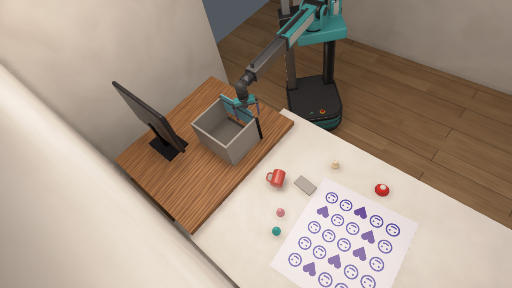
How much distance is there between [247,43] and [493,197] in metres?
3.03

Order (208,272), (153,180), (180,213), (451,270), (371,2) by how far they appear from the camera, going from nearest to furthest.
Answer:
(208,272) < (451,270) < (180,213) < (153,180) < (371,2)

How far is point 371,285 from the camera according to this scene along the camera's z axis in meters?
1.47

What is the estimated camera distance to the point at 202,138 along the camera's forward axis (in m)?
1.97

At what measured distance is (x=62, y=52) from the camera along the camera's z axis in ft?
6.43

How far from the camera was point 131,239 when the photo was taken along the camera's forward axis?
427mm

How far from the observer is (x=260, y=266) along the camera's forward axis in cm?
161.0

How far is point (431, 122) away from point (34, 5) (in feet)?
10.34

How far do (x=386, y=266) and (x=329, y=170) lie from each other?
610 millimetres

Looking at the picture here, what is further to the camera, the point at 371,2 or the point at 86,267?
the point at 371,2

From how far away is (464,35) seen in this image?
268.9 cm

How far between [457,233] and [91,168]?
1.71 meters

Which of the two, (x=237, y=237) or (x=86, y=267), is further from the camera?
(x=237, y=237)

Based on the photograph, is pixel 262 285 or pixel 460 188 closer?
pixel 262 285

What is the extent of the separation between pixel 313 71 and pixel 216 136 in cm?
176.2

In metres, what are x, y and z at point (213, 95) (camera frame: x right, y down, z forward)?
(-0.334, -0.381, 2.341)

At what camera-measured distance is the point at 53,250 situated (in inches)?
7.48

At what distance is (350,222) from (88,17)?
6.893 ft

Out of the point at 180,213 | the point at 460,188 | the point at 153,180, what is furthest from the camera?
the point at 460,188

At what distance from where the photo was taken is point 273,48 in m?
1.81

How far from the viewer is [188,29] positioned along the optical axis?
103.07 inches

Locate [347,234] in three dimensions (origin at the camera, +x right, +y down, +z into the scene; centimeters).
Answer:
(50.0, 49.4, 162.5)

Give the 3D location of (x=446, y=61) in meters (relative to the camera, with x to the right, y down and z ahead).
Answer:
(1.902, -0.824, 2.972)
